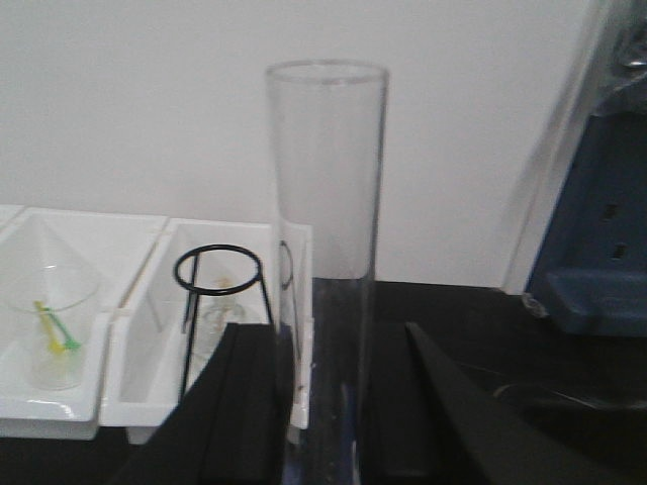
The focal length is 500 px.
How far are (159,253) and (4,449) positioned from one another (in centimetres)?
21.0

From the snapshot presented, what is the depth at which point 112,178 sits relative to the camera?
61.8 centimetres

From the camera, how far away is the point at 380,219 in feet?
2.142

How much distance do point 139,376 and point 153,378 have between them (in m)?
0.043

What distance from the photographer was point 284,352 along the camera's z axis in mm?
96

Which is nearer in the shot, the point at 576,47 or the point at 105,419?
the point at 105,419

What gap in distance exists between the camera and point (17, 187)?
0.622 metres

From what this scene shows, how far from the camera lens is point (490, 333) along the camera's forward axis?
0.617 m

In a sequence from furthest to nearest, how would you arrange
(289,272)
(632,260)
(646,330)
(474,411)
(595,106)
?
(632,260) > (646,330) > (595,106) > (289,272) > (474,411)

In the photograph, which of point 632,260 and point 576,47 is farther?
point 632,260

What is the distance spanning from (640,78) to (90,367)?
554 mm

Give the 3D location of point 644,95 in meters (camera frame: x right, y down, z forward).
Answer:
(0.306, -0.126, 0.481)

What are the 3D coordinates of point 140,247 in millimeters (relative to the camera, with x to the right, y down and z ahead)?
(-188, 21, 517)

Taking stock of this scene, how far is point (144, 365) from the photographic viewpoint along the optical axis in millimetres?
457

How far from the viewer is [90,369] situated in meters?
0.404

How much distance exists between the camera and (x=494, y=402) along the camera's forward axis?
82 mm

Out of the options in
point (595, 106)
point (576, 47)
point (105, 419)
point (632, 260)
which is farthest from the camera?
point (632, 260)

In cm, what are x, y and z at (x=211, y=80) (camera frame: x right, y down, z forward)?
(-12.5, -16.5, 56.4)

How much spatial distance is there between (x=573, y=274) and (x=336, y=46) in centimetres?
41.8

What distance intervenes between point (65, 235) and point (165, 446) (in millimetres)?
570

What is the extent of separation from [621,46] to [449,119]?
0.180 m

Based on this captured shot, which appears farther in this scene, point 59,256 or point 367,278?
point 59,256

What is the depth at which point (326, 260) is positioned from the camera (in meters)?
0.091
